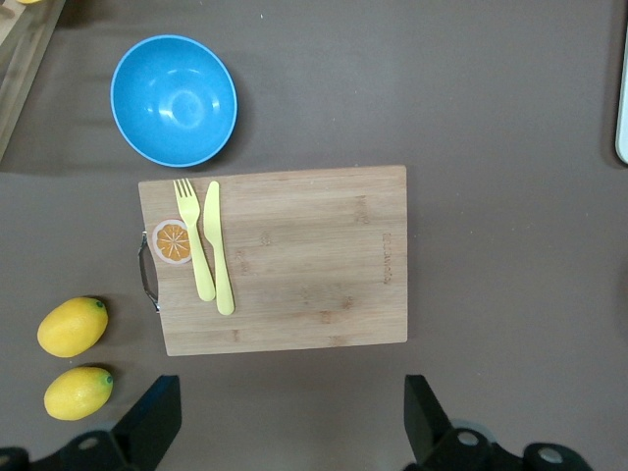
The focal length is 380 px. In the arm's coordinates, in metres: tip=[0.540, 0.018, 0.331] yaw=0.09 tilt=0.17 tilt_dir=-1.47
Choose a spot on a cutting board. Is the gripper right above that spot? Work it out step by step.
Cutting board: pixel (317, 237)
Going straight down, the gripper lands at: (308, 223)
Gap right in the picture ≈ 0.011 m
Gap up in the picture ≈ -0.020 m
Picture right, in the arm's axes = (cos(yaw), sin(yaw)) = (cos(0.09), sin(0.09)) = (0.996, 0.090)
Picture up, in the arm's axes = (-sin(yaw), cos(yaw)) = (-0.090, 0.996)
Move = gap right × picture right + gap up × picture up = 0.011 × (0.996, 0.090) + (-0.020) × (-0.090, 0.996) = (0.013, -0.019) m
Goal = tip + move = (0.540, 0.018) + (0.013, -0.019) = (0.553, -0.001) m
Distance to move = √(0.013² + (-0.019)²) = 0.023 m
Lined up (within 0.02 m)? 0.023 ≥ 0.02, so no
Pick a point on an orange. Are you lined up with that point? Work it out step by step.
Orange: pixel (171, 240)
Going straight down, the gripper lands at: (308, 223)
Gap right in the picture ≈ -0.171 m
Gap up in the picture ≈ -0.018 m
Picture right, in the arm's axes = (cos(yaw), sin(yaw)) = (cos(0.09), sin(0.09)) = (0.996, 0.090)
Picture up, in the arm's axes = (-sin(yaw), cos(yaw)) = (-0.090, 0.996)
Move = gap right × picture right + gap up × picture up = -0.171 × (0.996, 0.090) + (-0.018) × (-0.090, 0.996) = (-0.169, -0.033) m
Goal = tip + move = (0.540, 0.018) + (-0.169, -0.033) = (0.371, -0.015) m
Distance to move = √((-0.169)² + (-0.033)²) = 0.172 m
Lined up (within 0.02 m)? 0.172 ≥ 0.02, so no
